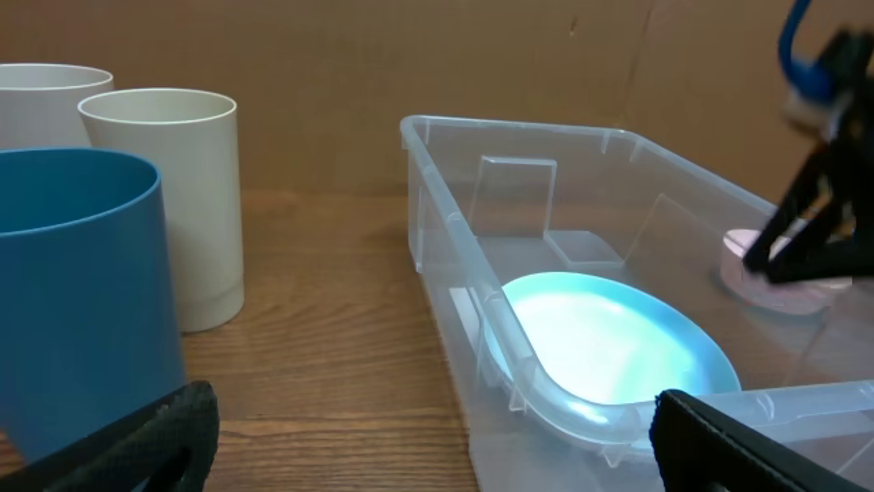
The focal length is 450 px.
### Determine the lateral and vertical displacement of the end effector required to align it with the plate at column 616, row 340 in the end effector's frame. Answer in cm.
Go 14.5 centimetres right and 15.5 centimetres down.

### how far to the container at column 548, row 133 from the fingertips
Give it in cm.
Looks like 40.8 centimetres.

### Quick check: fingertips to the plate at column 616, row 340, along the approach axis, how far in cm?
Approximately 22.0 centimetres.

